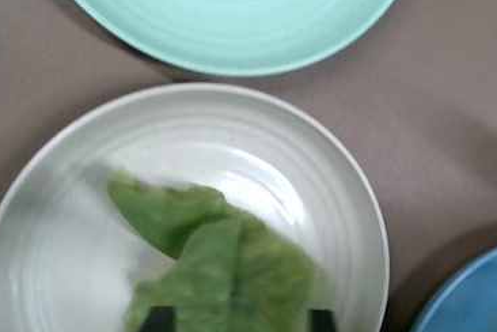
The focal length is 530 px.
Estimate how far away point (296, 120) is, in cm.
25.6
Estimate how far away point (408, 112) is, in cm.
29.8
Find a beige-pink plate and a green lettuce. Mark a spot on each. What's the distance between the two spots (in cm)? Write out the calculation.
Beige-pink plate: at (52, 257), depth ~ 24.5 cm
Green lettuce: at (224, 306), depth ~ 26.3 cm
Difference in the image plane ~ 8.4 cm
Depth difference = 26.3 - 24.5 = 1.8 cm
Distance = sqrt(difference in the image plane**2 + depth difference**2) = sqrt(8.4**2 + 1.8**2) = 8.6 cm
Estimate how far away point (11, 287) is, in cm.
23.5
